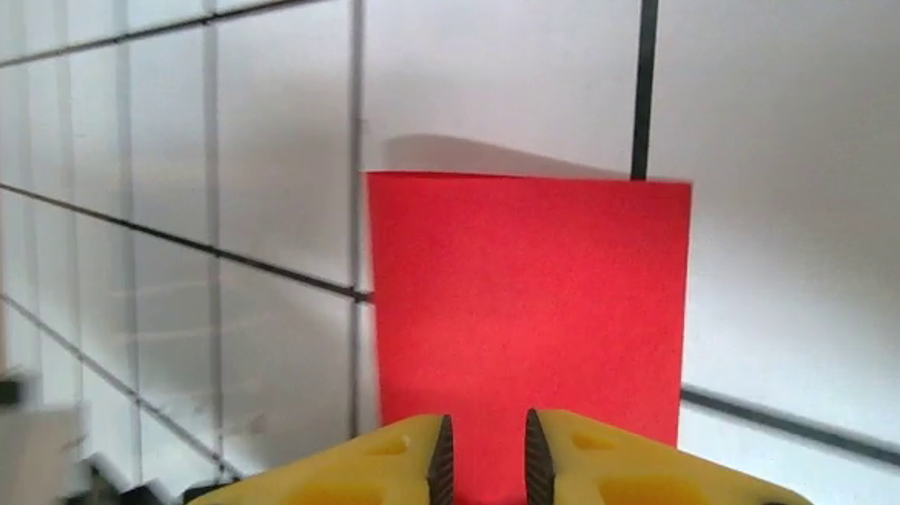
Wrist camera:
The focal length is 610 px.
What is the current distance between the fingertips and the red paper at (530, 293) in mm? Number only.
64
